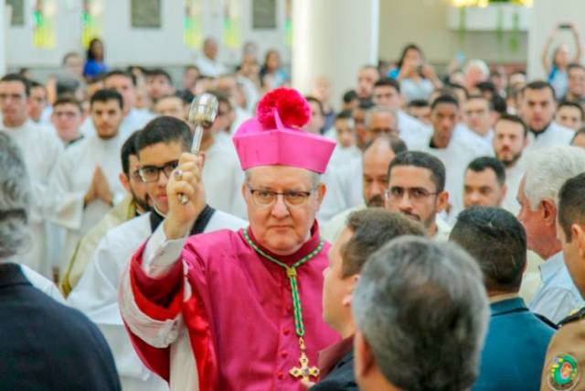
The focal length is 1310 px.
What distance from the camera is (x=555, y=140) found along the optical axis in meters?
10.9

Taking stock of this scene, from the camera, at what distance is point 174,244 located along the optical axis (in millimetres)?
3865

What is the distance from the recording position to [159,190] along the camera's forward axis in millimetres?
5266

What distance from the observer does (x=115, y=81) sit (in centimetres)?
1266

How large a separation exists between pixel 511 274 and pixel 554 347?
0.39 m

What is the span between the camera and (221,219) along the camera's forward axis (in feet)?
16.8

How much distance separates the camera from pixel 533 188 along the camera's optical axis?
4.95m

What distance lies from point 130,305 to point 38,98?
32.0 ft

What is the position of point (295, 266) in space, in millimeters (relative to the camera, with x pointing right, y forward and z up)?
(11, 4344, -236)

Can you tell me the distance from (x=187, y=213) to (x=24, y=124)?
7.37 m

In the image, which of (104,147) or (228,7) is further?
(228,7)

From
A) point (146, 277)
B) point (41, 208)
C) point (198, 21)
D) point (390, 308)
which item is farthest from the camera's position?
point (198, 21)

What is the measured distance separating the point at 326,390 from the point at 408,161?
9.78ft

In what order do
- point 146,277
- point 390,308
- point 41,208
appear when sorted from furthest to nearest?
point 41,208, point 146,277, point 390,308

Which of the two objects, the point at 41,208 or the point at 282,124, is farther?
the point at 41,208

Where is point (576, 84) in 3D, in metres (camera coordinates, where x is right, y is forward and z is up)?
(2.96, 13.67, 1.15)

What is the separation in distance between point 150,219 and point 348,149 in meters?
6.38

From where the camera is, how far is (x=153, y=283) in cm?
394

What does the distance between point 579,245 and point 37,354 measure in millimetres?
1592

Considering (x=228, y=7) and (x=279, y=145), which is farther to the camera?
(x=228, y=7)

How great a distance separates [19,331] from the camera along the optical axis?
9.70 ft

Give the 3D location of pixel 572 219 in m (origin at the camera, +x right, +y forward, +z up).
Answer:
(0.81, 3.81, -0.07)

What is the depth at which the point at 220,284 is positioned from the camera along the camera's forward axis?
4.21 m
